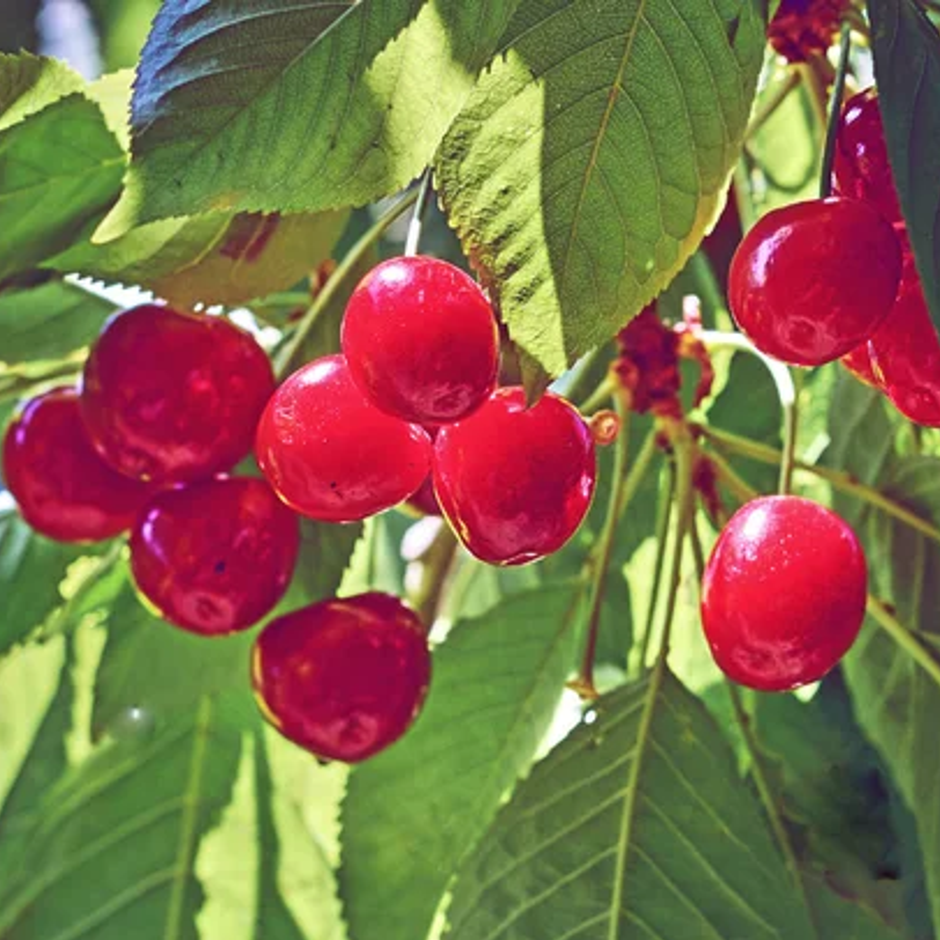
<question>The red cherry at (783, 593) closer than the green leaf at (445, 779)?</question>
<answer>yes</answer>
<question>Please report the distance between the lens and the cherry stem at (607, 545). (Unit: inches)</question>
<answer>11.2 inches</answer>
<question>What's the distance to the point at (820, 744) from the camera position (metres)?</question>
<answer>0.330 metres</answer>
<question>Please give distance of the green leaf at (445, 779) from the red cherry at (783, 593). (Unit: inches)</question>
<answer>3.2 inches</answer>
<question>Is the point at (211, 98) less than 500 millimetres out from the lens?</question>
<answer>yes</answer>
